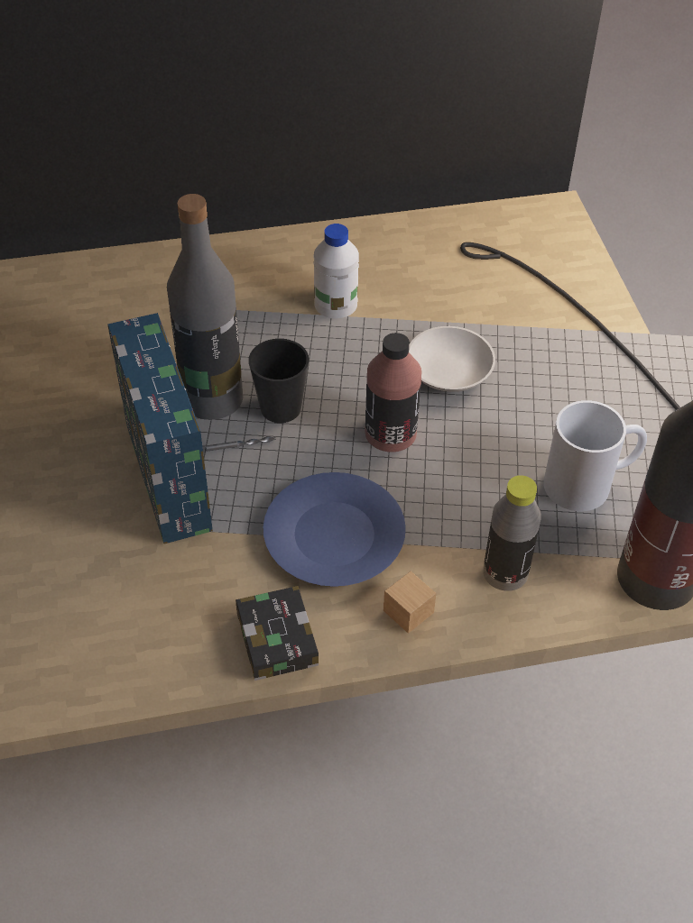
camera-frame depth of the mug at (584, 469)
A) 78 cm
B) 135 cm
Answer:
B
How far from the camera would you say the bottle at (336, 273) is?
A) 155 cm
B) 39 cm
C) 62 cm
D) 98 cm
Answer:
A
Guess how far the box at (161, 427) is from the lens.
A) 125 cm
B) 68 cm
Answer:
A
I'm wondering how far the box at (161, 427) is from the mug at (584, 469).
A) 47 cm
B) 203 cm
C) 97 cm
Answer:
A
